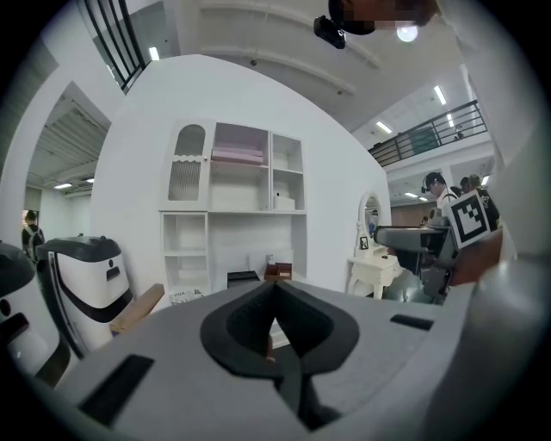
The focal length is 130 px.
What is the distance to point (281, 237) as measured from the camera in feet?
3.861

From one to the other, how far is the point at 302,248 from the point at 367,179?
1588mm

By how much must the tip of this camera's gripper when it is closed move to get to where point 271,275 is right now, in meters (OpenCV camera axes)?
(-0.028, 0.364, 0.795)

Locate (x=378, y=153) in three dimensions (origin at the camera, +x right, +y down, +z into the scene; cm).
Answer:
(388.8, -242.6, 378.5)

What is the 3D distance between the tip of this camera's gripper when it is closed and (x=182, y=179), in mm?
839

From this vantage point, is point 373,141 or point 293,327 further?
point 373,141

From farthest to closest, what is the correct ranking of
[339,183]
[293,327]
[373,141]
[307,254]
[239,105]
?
[373,141], [339,183], [239,105], [307,254], [293,327]

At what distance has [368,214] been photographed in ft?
5.341

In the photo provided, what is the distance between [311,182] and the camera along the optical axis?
1280 mm

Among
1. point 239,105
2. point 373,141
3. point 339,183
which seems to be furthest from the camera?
point 373,141

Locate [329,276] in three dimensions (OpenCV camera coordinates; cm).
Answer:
(60.2, 64.3, 129.1)

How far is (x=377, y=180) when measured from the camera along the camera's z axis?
182.0 cm

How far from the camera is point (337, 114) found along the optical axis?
365.1cm

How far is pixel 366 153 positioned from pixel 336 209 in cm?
135.4

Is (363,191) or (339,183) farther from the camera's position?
(363,191)

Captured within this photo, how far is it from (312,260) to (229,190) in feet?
3.279

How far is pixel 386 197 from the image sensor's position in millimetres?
1904

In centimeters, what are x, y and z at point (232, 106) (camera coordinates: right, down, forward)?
(-44.3, -117.5, 107.0)

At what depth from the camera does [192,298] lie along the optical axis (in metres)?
0.550

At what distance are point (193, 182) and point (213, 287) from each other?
68.3 centimetres

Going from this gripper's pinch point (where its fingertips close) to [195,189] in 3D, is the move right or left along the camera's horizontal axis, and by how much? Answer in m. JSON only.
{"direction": "left", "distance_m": 0.473}

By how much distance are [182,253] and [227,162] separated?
25.13 inches

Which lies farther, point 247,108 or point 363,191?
point 363,191

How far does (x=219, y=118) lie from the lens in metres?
1.023

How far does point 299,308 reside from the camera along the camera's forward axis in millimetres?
75

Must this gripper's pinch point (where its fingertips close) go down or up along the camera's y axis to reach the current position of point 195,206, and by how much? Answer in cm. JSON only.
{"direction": "up", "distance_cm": 12.4}

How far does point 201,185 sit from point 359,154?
2.158 metres
